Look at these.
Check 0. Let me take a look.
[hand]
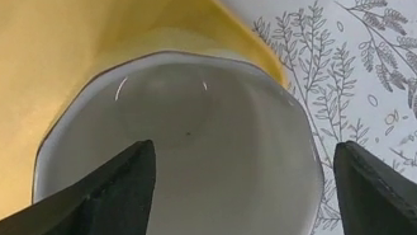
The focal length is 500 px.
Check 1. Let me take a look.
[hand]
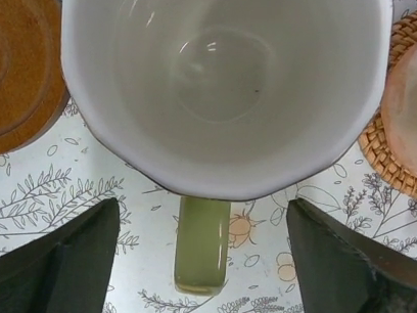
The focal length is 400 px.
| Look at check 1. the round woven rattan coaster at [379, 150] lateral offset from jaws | Right by 3.7 inches |
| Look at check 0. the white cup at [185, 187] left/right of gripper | Left |
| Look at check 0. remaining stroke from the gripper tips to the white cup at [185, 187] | 0.9 inches |
